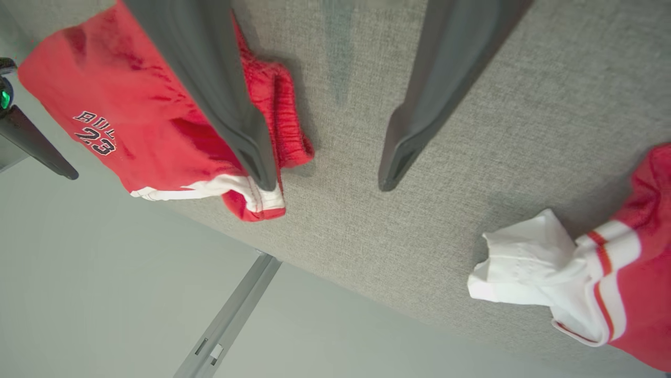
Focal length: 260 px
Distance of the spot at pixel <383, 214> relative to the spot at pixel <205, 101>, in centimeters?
approx. 14.5 cm

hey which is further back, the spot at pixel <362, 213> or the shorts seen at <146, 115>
the spot at pixel <362, 213>

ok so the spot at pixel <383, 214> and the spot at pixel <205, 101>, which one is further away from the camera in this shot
the spot at pixel <383, 214>

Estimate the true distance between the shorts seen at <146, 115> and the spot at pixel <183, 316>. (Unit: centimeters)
approx. 58.8 cm

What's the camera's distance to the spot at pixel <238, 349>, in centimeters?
approx. 53.9 cm

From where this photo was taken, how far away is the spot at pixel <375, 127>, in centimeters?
approx. 14.4 cm

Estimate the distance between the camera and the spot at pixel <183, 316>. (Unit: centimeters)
approx. 57.8 cm

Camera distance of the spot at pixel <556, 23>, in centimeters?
approx. 8.8 cm

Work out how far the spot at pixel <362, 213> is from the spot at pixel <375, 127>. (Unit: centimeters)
approx. 7.5 cm

